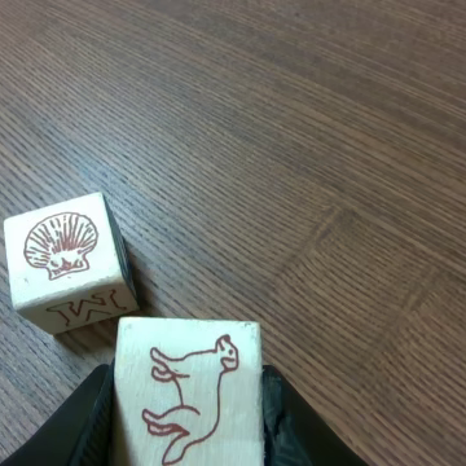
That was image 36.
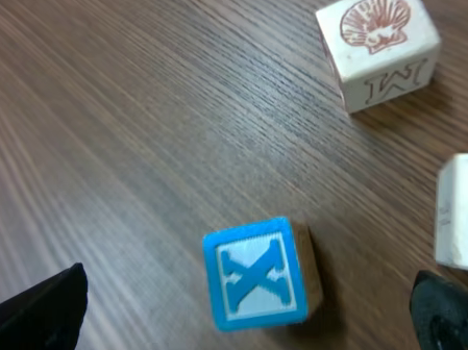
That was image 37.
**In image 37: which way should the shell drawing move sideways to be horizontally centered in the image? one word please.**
left

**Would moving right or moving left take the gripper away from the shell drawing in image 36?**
right

